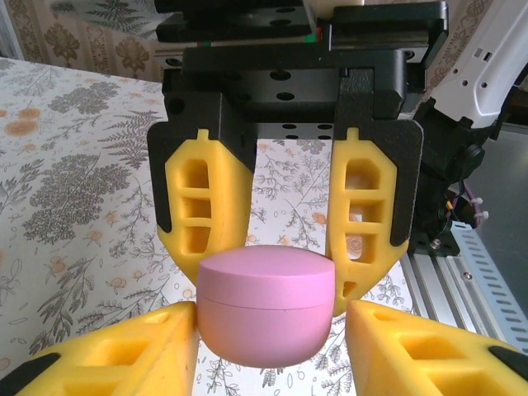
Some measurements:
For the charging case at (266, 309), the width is 3.6 cm.
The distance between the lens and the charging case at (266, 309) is 7.6 cm.
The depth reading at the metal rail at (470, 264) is 40.2 cm.
